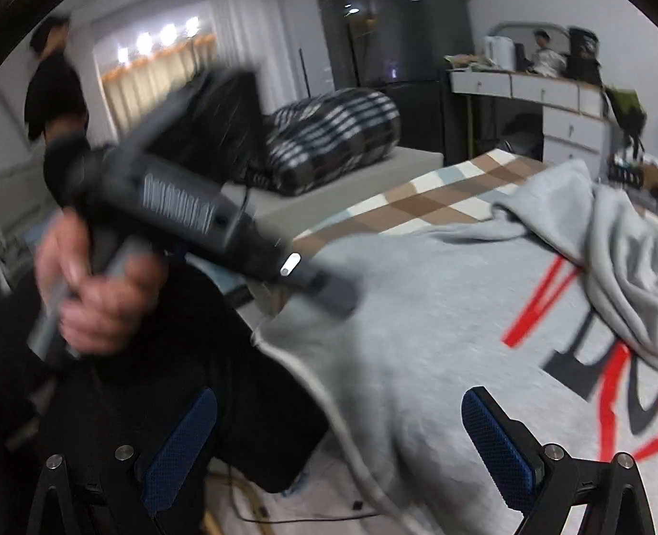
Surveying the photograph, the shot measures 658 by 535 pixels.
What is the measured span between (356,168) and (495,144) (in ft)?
4.644

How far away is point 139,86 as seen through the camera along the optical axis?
2.549 meters

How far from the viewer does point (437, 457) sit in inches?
5.17

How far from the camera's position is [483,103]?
154.7 centimetres

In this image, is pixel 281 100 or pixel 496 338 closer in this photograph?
pixel 496 338

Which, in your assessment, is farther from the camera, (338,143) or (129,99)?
(129,99)

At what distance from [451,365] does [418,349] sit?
2.8 centimetres

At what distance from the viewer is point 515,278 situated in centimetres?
24.1

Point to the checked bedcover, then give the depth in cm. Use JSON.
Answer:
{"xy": [408, 195], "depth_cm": 43.2}

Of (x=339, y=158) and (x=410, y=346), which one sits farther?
(x=339, y=158)

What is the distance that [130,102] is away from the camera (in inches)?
101.12

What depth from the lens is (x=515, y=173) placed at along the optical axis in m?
0.449

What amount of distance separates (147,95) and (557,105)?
3.950 metres

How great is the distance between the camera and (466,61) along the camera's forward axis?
1214 millimetres

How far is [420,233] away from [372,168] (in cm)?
17.2

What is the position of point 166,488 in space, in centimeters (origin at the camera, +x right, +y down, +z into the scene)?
(-4.7, 6.0, 5.6)

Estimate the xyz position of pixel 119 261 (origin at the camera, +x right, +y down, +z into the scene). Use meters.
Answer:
(-0.107, -0.006, 0.124)

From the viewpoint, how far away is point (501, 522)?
8.6 centimetres
